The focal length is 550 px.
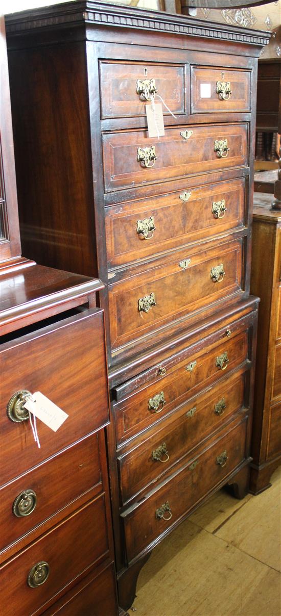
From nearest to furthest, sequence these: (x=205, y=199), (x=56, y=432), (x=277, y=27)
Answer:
(x=56, y=432), (x=205, y=199), (x=277, y=27)

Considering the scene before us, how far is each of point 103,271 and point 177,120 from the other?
0.50 metres

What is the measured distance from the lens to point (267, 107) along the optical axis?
8.93ft

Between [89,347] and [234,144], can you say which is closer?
[89,347]

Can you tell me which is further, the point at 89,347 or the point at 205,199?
the point at 205,199

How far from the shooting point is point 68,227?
1.46 m

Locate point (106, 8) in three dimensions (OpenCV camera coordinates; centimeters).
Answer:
(-8, -67, 123)

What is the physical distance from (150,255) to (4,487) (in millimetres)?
774

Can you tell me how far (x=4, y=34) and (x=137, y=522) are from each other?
4.70ft

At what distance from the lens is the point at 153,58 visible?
56.4 inches

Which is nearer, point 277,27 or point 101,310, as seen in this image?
point 101,310

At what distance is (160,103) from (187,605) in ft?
5.29

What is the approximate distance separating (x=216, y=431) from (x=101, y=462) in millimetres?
796

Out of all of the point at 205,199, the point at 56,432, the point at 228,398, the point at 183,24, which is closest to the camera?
the point at 56,432

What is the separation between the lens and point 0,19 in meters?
1.18

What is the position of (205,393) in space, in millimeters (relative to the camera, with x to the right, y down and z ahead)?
(234, 307, 1976)

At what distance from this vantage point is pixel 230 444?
2.20 m

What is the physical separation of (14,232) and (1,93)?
0.31 meters

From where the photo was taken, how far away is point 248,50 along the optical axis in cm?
178

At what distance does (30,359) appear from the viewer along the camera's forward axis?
1.05 m

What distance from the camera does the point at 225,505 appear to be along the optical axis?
2.34 m

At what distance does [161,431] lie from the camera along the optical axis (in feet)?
5.87

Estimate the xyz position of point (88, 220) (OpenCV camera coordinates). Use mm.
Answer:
(-133, -223, 1400)
